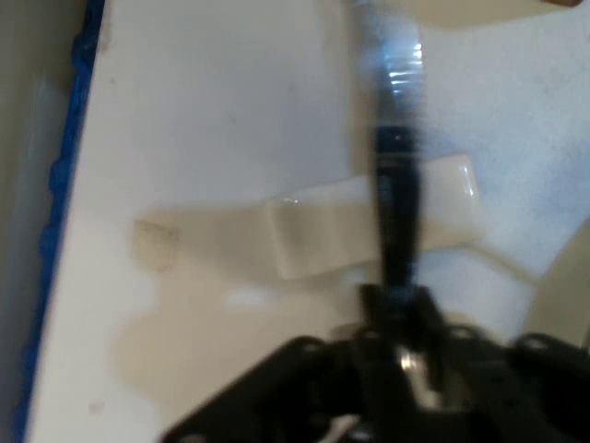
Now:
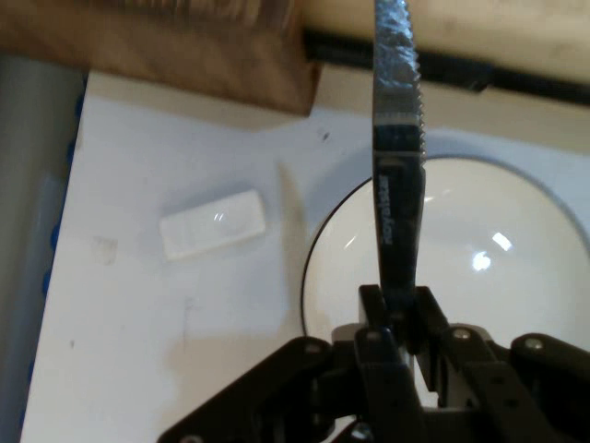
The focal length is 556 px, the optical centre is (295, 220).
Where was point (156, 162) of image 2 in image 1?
[254, 85]
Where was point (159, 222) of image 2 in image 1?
[257, 202]
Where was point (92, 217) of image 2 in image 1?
[132, 183]
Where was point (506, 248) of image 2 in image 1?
out of view
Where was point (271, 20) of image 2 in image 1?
out of view
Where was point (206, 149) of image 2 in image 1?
[354, 62]
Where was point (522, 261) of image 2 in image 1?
out of view
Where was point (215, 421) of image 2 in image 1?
on the gripper
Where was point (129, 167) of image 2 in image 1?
[202, 91]
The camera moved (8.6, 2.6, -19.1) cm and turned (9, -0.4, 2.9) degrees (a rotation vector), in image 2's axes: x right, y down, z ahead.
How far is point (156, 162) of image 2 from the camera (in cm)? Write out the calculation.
Match in image 1: (254, 85)
Lens distortion: small
Without the rotation = (254, 85) rotated by (-9, 0.4, -2.9) degrees = (254, 177)
Shift in x = 254 - 156 = 98 px
Pixels from centre = 254 - 295 = -41 px
Depth = (focal length * move right - pixels from centre * move ahead) / shift = (556 * 8.6 - (-41) * (-19.1)) / 98 = (4781.6 - 783.1) / 98 = 3998.5 / 98 = 40.8 cm
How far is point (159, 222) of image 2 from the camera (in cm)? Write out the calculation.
Match in image 1: (257, 202)
Lens distortion: small
Without the rotation = (257, 202) rotated by (-9, 0.4, -2.9) degrees = (262, 292)
Shift in x = 262 - 159 = 103 px
Pixels from centre = 262 - 295 = -33 px
Depth = (focal length * move right - pixels from centre * move ahead) / shift = (556 * 8.6 - (-33) * (-19.1)) / 103 = (4781.6 - 630.3) / 103 = 4151.3 / 103 = 40.3 cm
